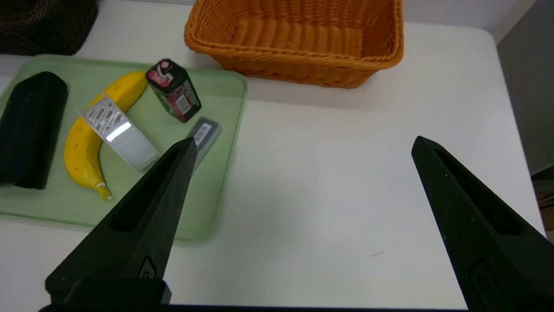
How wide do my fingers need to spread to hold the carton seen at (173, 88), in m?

0.050 metres wide.

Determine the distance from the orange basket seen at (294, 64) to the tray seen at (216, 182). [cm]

I'd say 19.6 centimetres.

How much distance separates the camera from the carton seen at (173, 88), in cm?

Maybe 35.2 centimetres.

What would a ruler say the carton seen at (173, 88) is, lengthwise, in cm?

About 8.4 centimetres, I think.

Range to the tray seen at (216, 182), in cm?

Depth: 37.6 centimetres.

